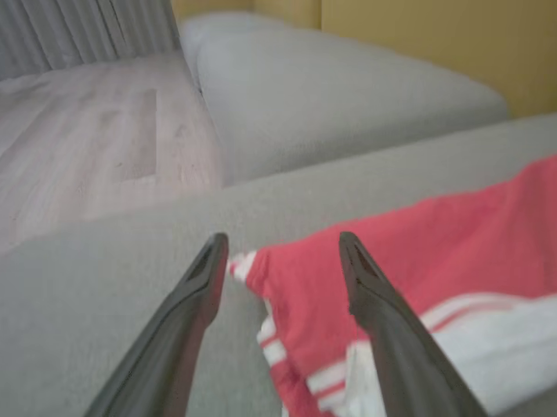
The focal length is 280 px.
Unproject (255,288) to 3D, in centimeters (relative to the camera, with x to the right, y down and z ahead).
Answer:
(-1.3, 4.4, 15.5)

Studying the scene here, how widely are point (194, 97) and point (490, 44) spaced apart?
152.6 cm

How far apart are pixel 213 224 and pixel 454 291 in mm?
196

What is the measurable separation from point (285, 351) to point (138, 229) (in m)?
0.202

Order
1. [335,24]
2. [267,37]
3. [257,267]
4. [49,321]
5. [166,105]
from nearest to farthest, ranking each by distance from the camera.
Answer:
[257,267] < [49,321] < [267,37] < [335,24] < [166,105]

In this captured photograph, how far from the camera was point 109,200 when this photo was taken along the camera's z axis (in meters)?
0.958

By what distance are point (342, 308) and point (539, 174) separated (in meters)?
0.229

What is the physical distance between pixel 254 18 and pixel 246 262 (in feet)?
6.290

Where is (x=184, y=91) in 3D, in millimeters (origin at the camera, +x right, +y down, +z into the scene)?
(-603, -757, 1854)

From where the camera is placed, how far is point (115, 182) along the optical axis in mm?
1044

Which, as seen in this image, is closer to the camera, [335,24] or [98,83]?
[335,24]

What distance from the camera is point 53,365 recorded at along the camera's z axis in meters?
0.170

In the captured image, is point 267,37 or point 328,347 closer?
point 328,347

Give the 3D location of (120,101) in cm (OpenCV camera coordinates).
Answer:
(-99.1, -67.8, 180.2)

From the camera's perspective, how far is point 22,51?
259.6cm

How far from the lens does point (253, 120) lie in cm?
56.0

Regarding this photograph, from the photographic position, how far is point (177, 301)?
0.073 meters

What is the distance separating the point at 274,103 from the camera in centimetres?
56.8

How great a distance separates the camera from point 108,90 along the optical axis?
2.007 meters

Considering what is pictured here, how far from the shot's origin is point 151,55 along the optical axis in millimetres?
2842

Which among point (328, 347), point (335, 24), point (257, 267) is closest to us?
point (328, 347)

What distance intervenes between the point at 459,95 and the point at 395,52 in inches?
14.52

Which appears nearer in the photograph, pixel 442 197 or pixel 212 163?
pixel 442 197
